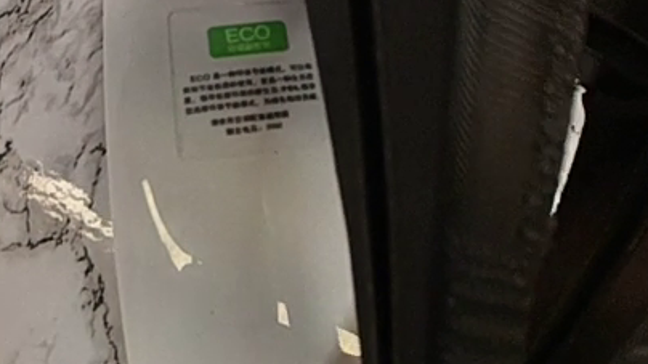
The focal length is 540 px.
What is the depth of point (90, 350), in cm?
10.4
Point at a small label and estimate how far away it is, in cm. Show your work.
Position in the image: (246, 39)
Edges: (208, 43), (286, 35)
Span in pixels = √((286 - 208)² + (43 - 35)²) = 78 px
Physical span ≈ 1.5 cm
Depth = focal length · physical span / span in pixels = 540 · 1.5 / 78 = 10.4 cm
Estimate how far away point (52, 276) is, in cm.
10.6
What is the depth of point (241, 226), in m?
0.09
